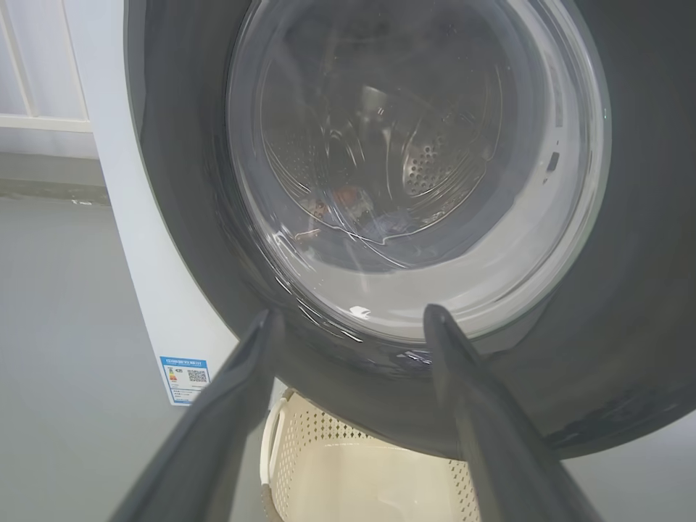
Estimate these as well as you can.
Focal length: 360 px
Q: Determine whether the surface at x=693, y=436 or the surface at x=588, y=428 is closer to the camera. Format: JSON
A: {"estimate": "surface at x=588, y=428"}
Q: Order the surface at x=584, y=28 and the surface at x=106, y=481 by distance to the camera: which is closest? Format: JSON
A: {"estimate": "surface at x=584, y=28"}
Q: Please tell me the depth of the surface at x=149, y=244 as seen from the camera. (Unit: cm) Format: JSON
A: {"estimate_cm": 42.6}
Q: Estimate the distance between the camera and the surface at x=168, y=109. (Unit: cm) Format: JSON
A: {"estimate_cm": 32.5}
